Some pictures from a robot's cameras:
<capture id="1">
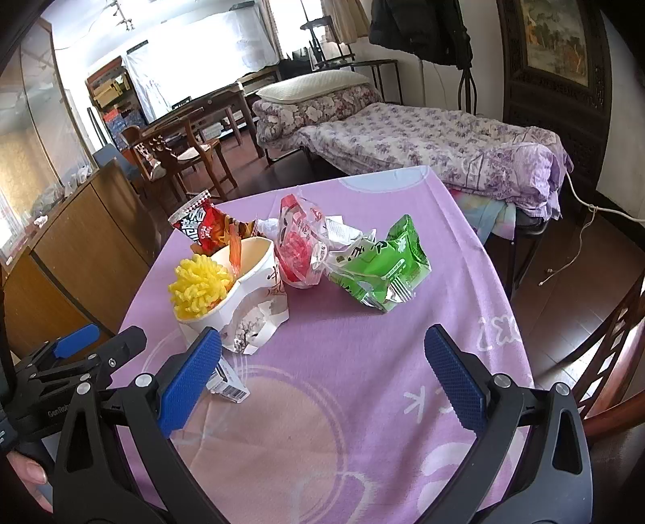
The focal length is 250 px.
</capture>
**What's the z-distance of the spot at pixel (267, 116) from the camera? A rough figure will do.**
128 centimeters.

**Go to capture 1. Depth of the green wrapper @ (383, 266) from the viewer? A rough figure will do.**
18 centimeters.

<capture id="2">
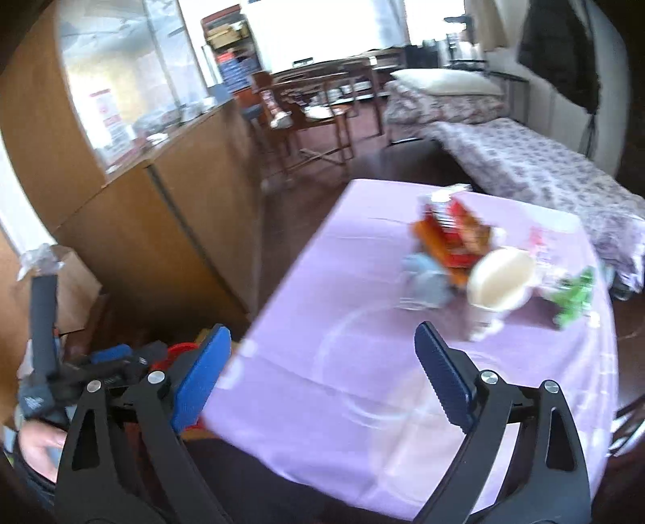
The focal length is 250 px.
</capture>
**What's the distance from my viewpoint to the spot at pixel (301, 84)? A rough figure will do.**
104 centimeters.

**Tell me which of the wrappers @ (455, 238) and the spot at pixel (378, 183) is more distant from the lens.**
The spot at pixel (378, 183).

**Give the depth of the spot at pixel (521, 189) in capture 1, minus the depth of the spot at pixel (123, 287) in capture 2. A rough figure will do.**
-19 centimeters.

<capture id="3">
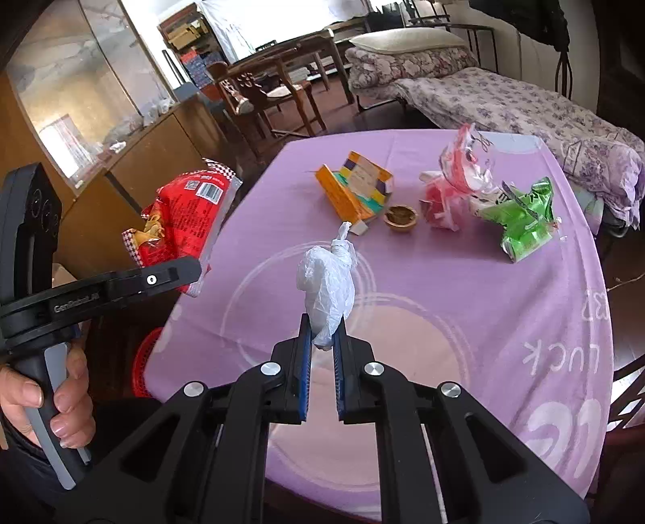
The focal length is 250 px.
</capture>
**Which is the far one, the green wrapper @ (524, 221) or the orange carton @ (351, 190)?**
The orange carton.

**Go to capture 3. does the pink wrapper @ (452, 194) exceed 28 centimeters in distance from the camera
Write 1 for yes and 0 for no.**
0

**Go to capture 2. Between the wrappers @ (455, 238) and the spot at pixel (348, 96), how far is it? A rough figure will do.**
336 centimeters.

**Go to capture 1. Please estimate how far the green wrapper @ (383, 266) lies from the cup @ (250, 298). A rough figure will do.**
11 centimeters.

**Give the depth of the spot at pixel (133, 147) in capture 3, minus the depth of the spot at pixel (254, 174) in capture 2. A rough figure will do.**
-85 centimeters.

